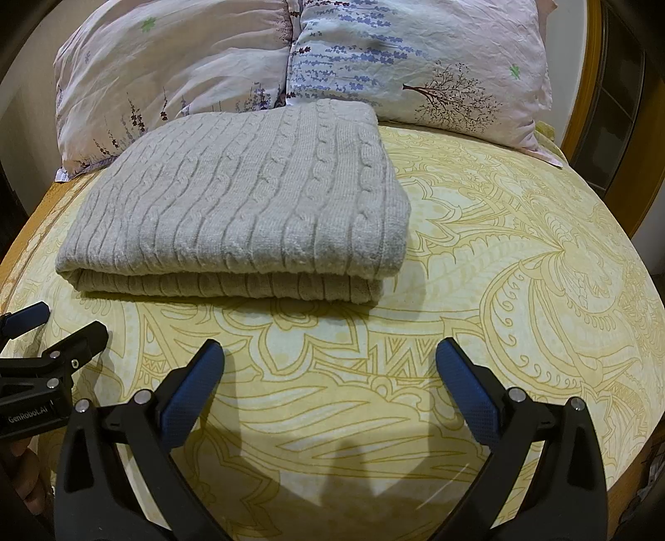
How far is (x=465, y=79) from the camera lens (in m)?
0.22

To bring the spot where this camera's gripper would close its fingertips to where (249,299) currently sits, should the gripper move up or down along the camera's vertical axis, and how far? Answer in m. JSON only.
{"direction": "up", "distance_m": 0.022}

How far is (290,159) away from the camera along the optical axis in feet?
0.39

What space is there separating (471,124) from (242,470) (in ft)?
1.29

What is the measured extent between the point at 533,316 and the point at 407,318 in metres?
0.08

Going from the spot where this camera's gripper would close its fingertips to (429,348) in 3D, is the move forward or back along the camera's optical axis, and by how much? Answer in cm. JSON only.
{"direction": "back", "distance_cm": 2.6}

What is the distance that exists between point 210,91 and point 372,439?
0.39 m

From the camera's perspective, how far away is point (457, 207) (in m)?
0.17

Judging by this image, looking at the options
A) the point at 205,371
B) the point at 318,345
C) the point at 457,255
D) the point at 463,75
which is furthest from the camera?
the point at 463,75

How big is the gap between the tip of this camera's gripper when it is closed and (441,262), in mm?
72

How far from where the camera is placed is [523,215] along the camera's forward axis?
0.558 feet

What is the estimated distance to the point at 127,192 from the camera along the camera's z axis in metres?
0.11

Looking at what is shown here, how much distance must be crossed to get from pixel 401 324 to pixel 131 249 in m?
0.13

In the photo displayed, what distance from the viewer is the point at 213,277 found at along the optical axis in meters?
0.11

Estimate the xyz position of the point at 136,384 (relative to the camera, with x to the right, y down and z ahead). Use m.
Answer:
(-0.096, 0.056, 0.089)

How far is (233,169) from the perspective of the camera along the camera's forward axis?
4.62 inches

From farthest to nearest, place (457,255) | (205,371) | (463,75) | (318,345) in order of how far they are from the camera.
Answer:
1. (463,75)
2. (457,255)
3. (318,345)
4. (205,371)

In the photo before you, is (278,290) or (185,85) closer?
(278,290)

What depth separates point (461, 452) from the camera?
73mm

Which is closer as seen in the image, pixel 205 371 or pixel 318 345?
pixel 205 371

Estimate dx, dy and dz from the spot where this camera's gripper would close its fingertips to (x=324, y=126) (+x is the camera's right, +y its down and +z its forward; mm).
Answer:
(-6, -125, 11)

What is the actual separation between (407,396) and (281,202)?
0.308 ft

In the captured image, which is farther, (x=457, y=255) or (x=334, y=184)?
(x=457, y=255)

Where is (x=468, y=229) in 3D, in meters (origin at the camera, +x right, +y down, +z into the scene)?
(0.090, -0.027, 0.150)

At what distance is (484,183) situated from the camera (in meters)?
0.20

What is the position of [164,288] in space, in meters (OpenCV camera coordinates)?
(-0.087, 0.009, 0.112)

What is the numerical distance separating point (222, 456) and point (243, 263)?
7.9cm
